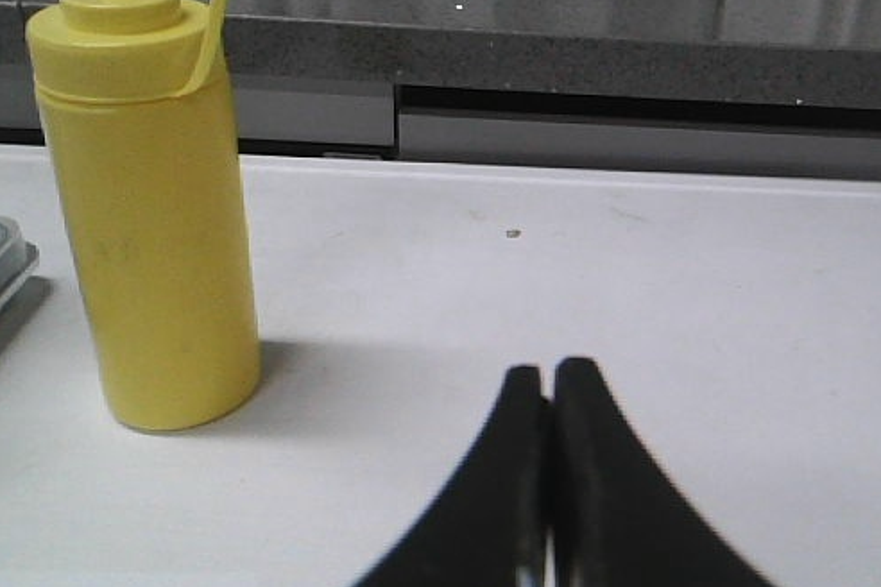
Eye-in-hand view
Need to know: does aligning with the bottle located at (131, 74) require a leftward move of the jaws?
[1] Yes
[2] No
[1]
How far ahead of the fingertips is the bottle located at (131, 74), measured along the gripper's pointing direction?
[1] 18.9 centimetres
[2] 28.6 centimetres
[1]
